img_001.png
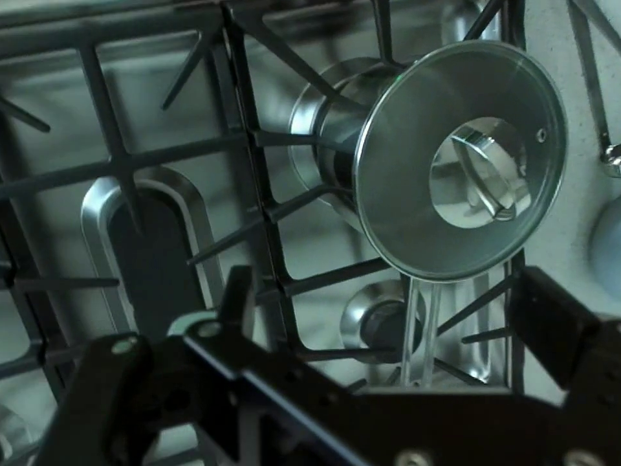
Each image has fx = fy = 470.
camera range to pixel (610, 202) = 21.6 inches
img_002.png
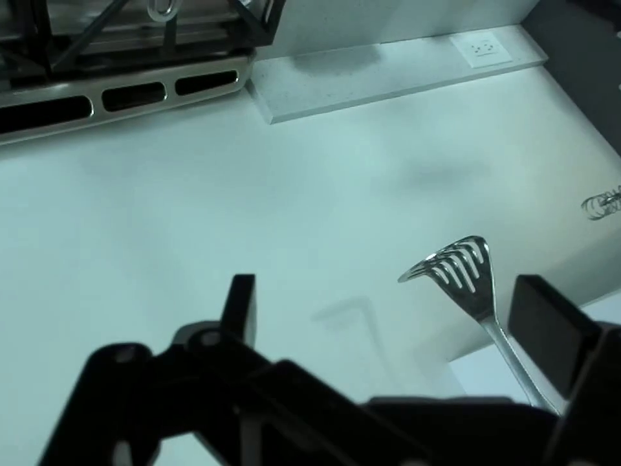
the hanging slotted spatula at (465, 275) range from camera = 18.4 inches
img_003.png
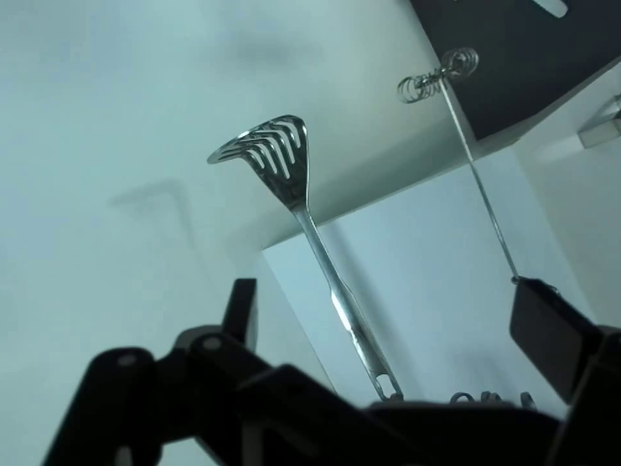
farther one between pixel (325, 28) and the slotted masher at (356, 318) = pixel (325, 28)
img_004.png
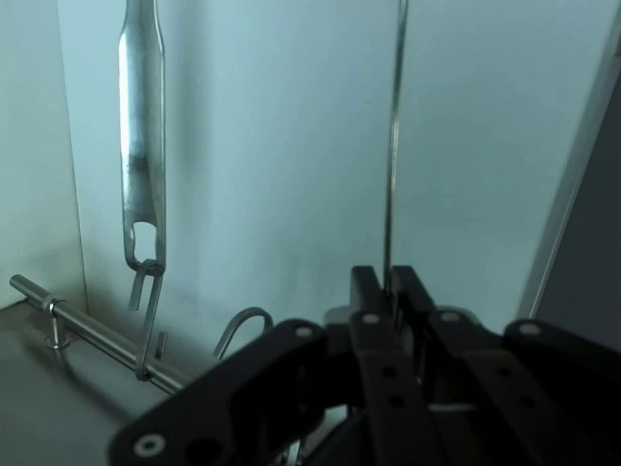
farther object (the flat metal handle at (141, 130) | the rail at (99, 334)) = the rail
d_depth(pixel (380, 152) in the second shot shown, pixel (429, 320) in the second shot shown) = 3.9 inches
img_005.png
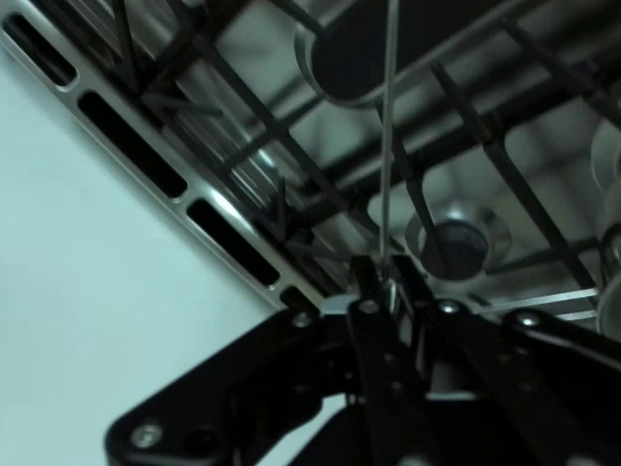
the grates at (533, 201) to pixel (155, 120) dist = 14.4 inches
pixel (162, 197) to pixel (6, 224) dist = 5.9 inches
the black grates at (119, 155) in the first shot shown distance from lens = 14.6 inches
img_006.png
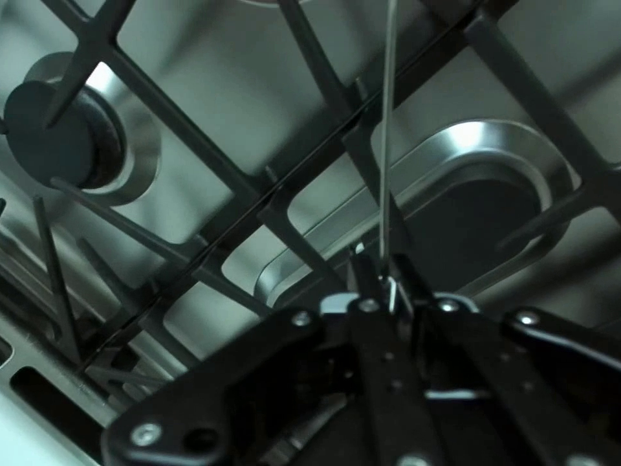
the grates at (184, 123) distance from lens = 10.5 inches
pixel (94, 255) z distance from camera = 16.3 inches
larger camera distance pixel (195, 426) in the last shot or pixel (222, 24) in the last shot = pixel (222, 24) in the last shot
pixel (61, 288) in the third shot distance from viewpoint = 17.1 inches
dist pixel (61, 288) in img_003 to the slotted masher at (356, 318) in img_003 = 10.8 inches
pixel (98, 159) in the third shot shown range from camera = 18.9 inches
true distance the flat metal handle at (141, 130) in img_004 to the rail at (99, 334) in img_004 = 5.9 inches
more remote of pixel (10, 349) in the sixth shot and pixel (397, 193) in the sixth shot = pixel (10, 349) in the sixth shot
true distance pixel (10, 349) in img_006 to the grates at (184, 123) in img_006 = 11.2 inches
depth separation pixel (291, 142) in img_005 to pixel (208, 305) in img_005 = 3.2 inches
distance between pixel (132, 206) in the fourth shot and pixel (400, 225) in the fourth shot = 5.1 inches
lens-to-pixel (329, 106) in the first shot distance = 16.0 inches
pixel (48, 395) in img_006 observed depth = 16.3 inches
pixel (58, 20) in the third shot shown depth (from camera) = 19.1 inches
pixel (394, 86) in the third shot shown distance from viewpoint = 33.1 inches
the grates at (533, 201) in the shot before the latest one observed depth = 15.8 inches
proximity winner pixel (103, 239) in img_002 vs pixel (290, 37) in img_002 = pixel (103, 239) in img_002
